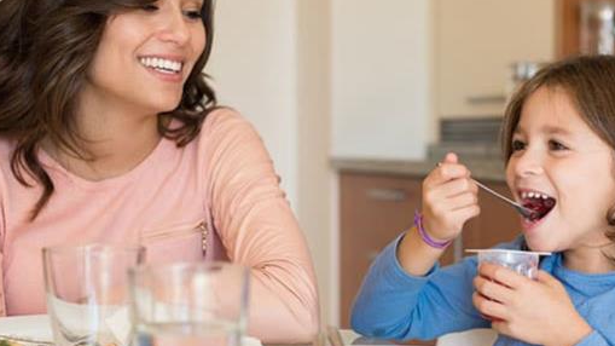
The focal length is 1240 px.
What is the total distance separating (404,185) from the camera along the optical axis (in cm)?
380

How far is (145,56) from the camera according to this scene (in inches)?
71.3

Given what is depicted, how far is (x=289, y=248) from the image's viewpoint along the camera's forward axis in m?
1.60

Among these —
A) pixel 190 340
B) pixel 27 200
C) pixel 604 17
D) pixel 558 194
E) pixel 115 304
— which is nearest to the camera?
pixel 190 340

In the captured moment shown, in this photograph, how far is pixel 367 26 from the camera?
13.9 ft

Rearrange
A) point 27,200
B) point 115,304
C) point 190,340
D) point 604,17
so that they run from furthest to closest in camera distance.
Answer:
point 604,17 > point 27,200 > point 115,304 > point 190,340

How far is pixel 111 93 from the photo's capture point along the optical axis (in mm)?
1893

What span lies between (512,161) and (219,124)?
1.94 ft

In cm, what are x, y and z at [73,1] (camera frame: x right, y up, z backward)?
(-34, 25, -180)

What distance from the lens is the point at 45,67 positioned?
1845 millimetres

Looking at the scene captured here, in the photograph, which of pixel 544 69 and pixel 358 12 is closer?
pixel 544 69

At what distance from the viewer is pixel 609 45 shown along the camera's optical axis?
365 centimetres

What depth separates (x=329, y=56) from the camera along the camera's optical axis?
167 inches

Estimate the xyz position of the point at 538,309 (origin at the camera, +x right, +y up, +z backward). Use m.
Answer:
(0.23, -0.14, -1.23)

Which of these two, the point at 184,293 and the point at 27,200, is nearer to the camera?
the point at 184,293

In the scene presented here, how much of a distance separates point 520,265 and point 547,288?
4cm

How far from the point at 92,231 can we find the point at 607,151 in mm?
769

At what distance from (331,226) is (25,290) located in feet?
9.00

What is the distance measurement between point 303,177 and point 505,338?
3046mm

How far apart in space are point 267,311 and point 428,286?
27 cm

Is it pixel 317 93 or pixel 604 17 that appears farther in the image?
pixel 317 93

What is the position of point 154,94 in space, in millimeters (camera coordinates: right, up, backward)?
(-223, 113, -1802)

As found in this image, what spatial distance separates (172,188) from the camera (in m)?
1.85
